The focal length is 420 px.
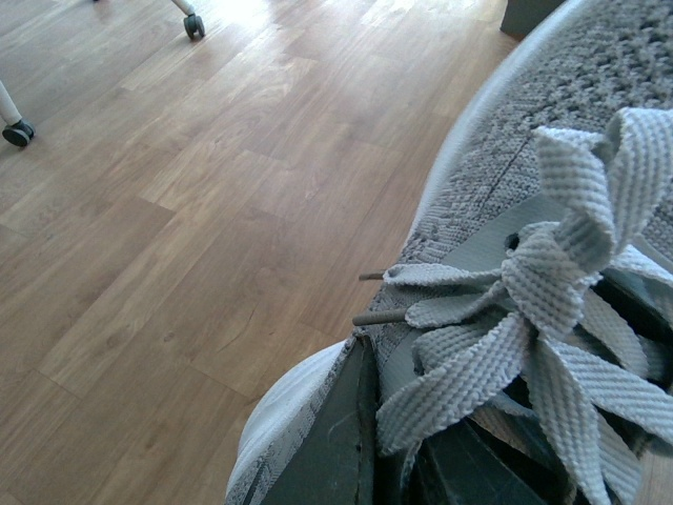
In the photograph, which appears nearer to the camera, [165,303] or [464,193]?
[464,193]

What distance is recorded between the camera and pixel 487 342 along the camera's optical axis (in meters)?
0.065

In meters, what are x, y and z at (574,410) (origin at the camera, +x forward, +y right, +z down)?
(0.065, 0.037, 0.024)

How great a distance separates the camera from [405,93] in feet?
2.994

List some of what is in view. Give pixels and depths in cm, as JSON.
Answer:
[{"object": "grey sneaker", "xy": [547, 188], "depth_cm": 6.5}]

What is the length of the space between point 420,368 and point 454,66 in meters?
1.017

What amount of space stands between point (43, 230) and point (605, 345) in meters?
0.935

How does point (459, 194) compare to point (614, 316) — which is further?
point (459, 194)

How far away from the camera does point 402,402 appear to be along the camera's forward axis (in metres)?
0.067

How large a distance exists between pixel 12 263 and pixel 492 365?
0.915 meters

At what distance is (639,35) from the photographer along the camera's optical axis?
98 millimetres

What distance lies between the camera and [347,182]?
0.780 metres

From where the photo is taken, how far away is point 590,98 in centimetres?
9.8

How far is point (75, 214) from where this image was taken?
2.640 feet

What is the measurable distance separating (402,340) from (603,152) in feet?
0.158

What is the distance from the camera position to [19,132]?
932mm

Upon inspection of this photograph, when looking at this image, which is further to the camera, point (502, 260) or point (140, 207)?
point (140, 207)

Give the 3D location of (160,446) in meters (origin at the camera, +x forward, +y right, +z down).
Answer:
(0.547, -0.231, 0.248)
